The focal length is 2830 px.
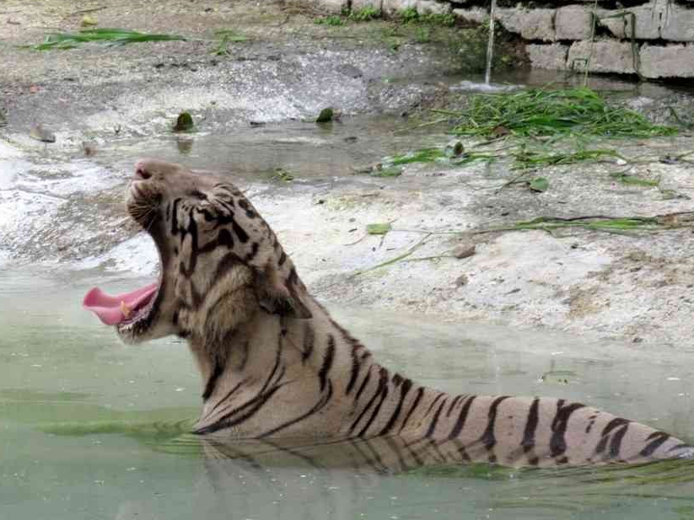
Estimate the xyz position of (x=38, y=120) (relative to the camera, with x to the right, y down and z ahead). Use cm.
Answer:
(-203, -92, 1864)

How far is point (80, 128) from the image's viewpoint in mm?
18817

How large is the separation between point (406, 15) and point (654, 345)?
13952 mm

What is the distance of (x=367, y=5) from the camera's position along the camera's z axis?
25.2 m

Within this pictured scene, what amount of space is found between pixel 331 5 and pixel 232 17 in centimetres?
97

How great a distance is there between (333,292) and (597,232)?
132cm

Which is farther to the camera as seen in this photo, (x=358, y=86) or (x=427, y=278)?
(x=358, y=86)

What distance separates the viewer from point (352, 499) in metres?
7.21

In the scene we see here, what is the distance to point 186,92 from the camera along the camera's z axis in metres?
20.5

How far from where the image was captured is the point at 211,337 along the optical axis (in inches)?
341

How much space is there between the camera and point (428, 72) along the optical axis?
22.5 metres

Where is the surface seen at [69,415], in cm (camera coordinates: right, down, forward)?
(-88, 50, 897)

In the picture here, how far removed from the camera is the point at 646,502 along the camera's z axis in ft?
22.9

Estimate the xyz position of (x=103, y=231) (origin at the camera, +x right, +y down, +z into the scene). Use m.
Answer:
(-1.30, -0.15, 15.08)

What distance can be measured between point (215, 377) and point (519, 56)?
14928mm

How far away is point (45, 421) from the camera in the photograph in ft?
28.7

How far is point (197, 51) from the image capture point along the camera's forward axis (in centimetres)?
2212

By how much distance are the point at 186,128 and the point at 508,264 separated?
23.8 ft

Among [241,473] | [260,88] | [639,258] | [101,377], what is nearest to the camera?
[241,473]

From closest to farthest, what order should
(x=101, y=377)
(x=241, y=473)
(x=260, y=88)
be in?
(x=241, y=473)
(x=101, y=377)
(x=260, y=88)

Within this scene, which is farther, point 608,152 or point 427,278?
point 608,152

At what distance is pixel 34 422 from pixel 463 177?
736 centimetres

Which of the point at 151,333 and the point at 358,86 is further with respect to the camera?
the point at 358,86
